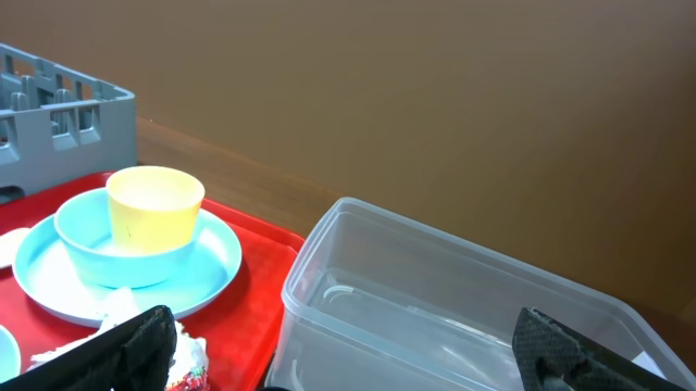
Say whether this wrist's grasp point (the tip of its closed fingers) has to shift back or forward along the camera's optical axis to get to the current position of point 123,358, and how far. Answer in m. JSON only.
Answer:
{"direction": "back", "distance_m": 0.022}

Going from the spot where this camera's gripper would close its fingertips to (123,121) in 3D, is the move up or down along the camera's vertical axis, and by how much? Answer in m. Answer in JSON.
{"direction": "up", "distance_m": 0.129}

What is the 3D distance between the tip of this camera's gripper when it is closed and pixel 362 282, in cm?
31.9

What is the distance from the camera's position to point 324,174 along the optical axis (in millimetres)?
638

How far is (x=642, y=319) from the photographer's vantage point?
1.101 feet

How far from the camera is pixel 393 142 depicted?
589mm

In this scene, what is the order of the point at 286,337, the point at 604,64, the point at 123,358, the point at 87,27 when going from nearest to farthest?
the point at 123,358 < the point at 286,337 < the point at 604,64 < the point at 87,27

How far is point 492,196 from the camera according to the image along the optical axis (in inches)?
22.97

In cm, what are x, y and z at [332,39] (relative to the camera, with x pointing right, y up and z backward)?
(-2.0, 24.2, -54.9)

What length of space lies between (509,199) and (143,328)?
592 mm

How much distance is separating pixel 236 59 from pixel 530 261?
61.3cm

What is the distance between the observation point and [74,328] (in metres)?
0.263

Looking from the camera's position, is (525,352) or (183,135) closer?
(525,352)

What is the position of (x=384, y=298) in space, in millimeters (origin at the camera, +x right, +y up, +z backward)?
(45, -119, -404)

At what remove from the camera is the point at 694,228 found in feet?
1.744

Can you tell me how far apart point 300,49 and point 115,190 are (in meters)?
0.380

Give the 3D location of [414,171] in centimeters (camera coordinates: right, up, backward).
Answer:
(11.8, 3.9, -59.8)

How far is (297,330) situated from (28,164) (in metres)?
0.338

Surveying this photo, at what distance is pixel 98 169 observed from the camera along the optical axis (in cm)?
43.5

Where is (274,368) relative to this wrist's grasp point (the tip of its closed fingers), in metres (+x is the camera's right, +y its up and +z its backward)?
(-0.052, -0.094, -0.165)

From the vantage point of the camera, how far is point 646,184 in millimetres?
523

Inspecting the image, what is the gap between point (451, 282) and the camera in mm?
383

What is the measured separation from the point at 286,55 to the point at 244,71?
0.269 ft

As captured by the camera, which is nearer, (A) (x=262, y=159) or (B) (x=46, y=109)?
(B) (x=46, y=109)

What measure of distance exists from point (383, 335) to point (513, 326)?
149mm

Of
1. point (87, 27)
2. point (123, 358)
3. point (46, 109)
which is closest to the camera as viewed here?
point (123, 358)

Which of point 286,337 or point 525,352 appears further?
point 286,337
